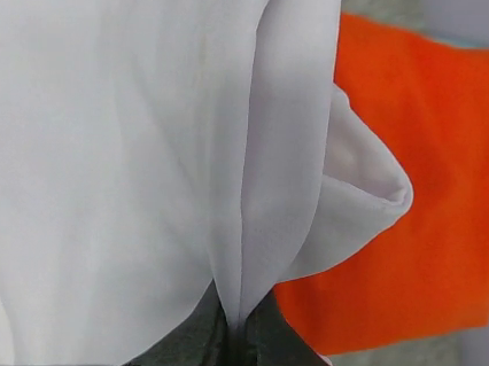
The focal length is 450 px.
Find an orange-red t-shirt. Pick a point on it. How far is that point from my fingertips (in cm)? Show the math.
Where the fingertips would meet: at (241, 289), depth ≈ 14.9 cm
Orange-red t-shirt: at (433, 189), depth ≈ 28.9 cm
Ahead = object depth - fingertip depth = 28.9 - 14.9 = 14.0 cm
Right of the fingertips ≈ 11.8 cm
Down from the fingertips ≈ -4.6 cm
Distance = √(ahead² + right² + down²) = √(14.0² + 11.8² + (-4.6)²) = 18.9 cm
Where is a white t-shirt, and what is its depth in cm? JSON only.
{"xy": [54, 166], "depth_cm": 22.0}
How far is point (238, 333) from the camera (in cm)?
9.8
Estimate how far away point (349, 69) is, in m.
0.253
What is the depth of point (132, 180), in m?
0.206
